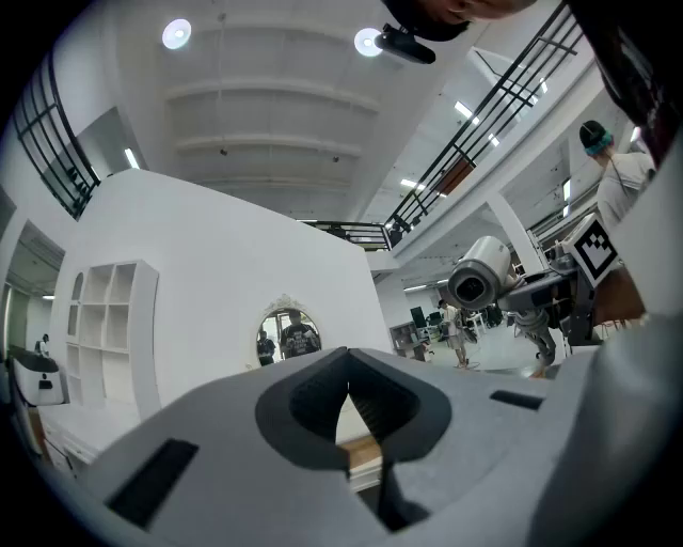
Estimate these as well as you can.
(1) Taking depth into account, what's the distance between the hair dryer at pixel [479, 280] and the surface at [425, 227]?
Solution: approx 3.30 metres
(2) Taking depth into account, what's the distance between the surface at [384, 340] and the surface at [235, 274]?
Solution: approx 1.32 metres
(3) Taking depth into account, what's the distance between the surface at [221, 280] and the surface at [269, 292]?
Solution: approx 0.39 metres
